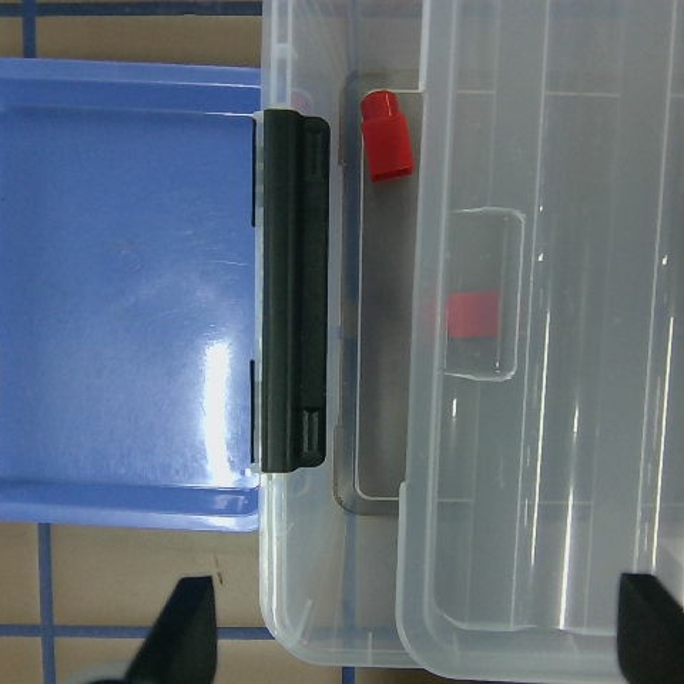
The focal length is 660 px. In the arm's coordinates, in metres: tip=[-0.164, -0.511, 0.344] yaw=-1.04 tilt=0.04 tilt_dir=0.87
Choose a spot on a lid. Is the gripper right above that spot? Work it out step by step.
Lid: pixel (96, 235)
Where the gripper would land: (392, 387)
Gap right in the picture ≈ -0.221 m
Gap up in the picture ≈ 0.118 m
Picture right, in the arm's axes = (cos(yaw), sin(yaw)) = (cos(-1.04), sin(-1.04)) = (0.506, -0.862)
Picture up, in the arm's axes = (-sin(yaw), cos(yaw)) = (0.862, 0.506)
Move = gap right × picture right + gap up × picture up = -0.221 × (0.506, -0.862) + 0.118 × (0.862, 0.506) = (-0.010, 0.250) m
Goal = tip + move = (-0.164, -0.511) + (-0.010, 0.250) = (-0.174, -0.261) m
Length of the move = √((-0.010)² + 0.250²) = 0.250 m
Lined up (within 0.02 m)? 0.250 ≥ 0.02, so no
